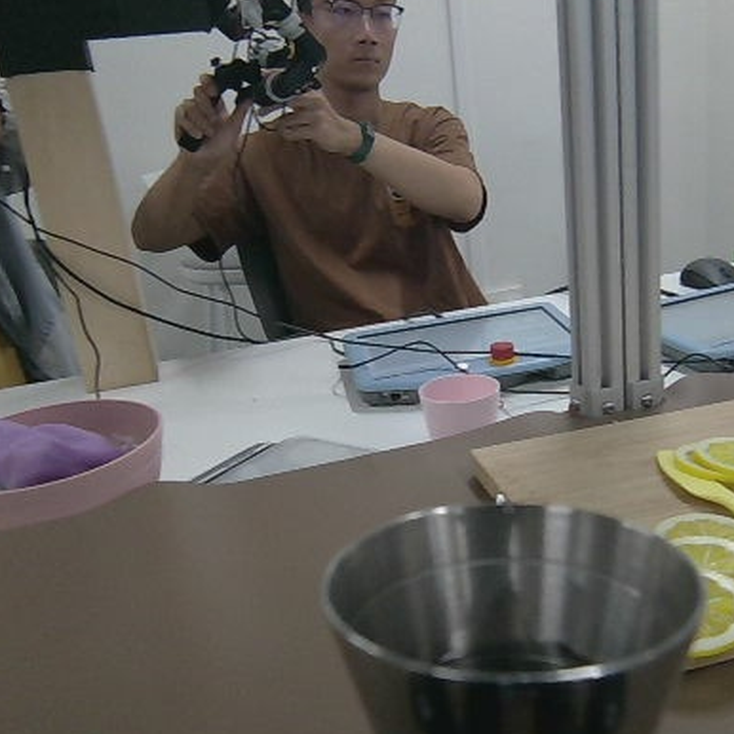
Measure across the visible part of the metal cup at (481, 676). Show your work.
Physical size ≈ 5.8 cm
Edges: (348, 676), (679, 676)
Size in pixels = 679 − 348 = 331 px
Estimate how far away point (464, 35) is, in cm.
240.8
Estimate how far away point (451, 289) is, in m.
1.589
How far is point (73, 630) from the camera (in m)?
0.469
